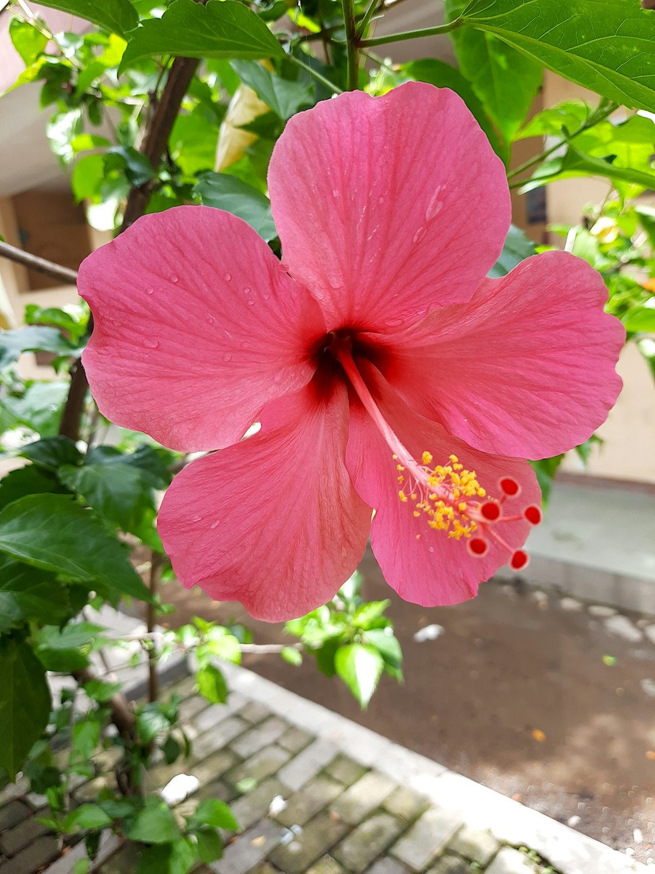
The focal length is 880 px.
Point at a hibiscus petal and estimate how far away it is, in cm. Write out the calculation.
Location: (272, 511)
Edge pixels: (216, 598), (345, 388)
Apparent size = √((345 - 216)² + (598 - 388)²) = 246 px
Actual size ≈ 6.0 cm
Distance from the camera = focal length · actual size / apparent size = 880 · 6.0 / 246 = 21.5 cm
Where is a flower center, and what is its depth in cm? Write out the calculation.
Location: (444, 485)
Edge pixels: (330, 347), (526, 566)
Apparent size = √((526 - 330)² + (566 - 347)²) = 294 px
Actual size ≈ 7.1 cm
Distance from the camera = focal length · actual size / apparent size = 880 · 7.1 / 294 = 21.3 cm
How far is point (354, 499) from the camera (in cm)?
22.6
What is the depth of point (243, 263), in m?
0.188
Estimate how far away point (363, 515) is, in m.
0.225
